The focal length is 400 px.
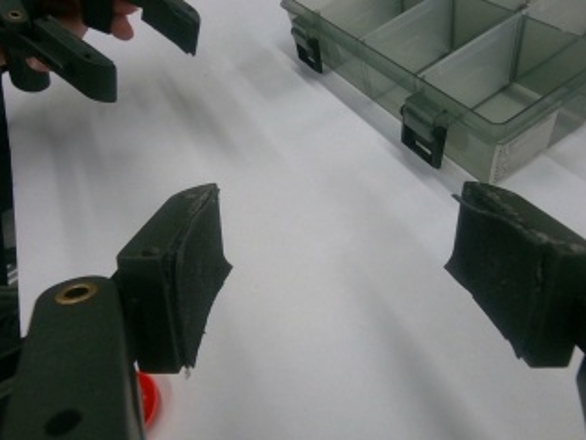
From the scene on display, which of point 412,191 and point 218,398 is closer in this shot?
point 218,398

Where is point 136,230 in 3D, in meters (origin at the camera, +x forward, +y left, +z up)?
(0.241, 0.093, -0.006)

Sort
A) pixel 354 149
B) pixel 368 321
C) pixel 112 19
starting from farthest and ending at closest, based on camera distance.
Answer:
pixel 112 19, pixel 354 149, pixel 368 321

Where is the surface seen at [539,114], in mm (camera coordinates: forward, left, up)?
(155, -99, 42)

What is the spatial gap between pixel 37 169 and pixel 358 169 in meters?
0.253

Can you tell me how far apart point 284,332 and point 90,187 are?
18.5cm

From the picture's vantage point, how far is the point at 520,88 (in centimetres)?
21.4

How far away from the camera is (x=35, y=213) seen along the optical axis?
11.09 inches

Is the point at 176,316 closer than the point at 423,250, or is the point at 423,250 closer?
the point at 176,316

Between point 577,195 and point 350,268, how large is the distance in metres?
0.106

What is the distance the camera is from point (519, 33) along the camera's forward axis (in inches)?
7.58

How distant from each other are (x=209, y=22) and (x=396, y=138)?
0.244 meters

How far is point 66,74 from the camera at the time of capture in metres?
0.189

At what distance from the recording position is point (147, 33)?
399 mm

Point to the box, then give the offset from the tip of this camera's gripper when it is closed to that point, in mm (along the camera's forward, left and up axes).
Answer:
(489, 63), offset (87, -87, 87)

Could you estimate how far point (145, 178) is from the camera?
0.267 meters

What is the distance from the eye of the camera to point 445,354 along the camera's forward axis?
15.0cm

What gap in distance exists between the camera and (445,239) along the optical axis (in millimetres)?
177
